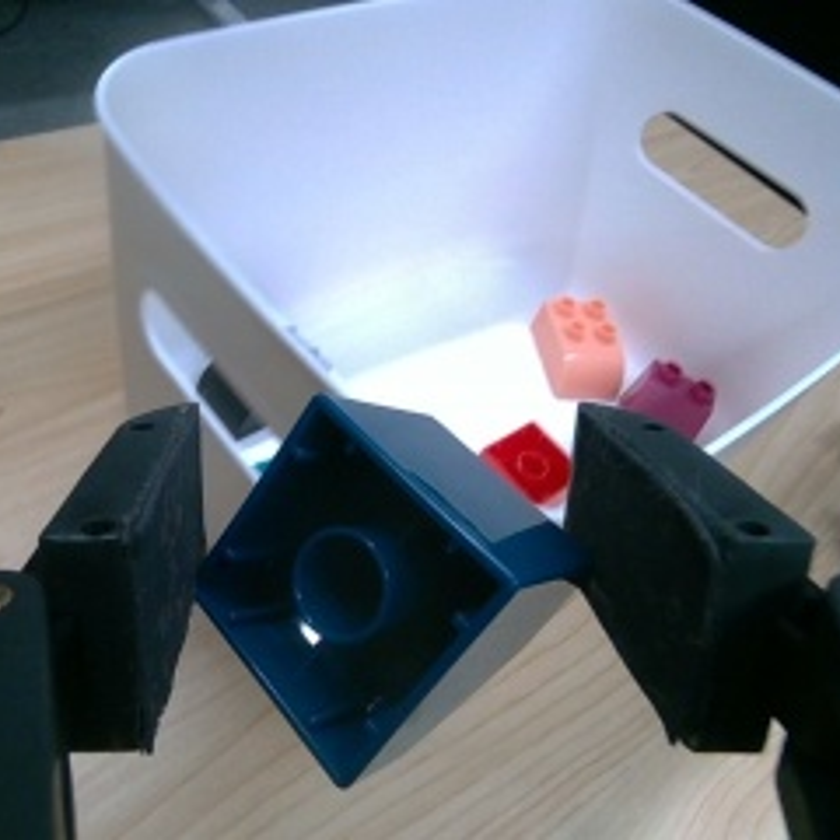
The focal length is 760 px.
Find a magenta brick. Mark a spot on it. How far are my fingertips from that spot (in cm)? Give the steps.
Where the fingertips would meet: pixel (377, 471), depth: about 11.4 cm
Magenta brick: pixel (670, 393), depth: about 33.3 cm
Ahead = object depth - fingertip depth = 33.3 - 11.4 = 21.9 cm
Right of the fingertips: about 14.8 cm
Down from the fingertips: about -2.0 cm
Straight-line distance = sqrt(ahead^2 + right^2 + down^2) = sqrt(21.9^2 + 14.8^2 + (-2.0)^2) = 26.5 cm
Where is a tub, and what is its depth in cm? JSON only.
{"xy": [271, 180], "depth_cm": 28.2}
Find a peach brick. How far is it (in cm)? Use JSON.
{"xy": [582, 344], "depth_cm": 35.7}
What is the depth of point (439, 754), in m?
0.256
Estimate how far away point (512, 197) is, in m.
0.379
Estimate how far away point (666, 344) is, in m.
0.370
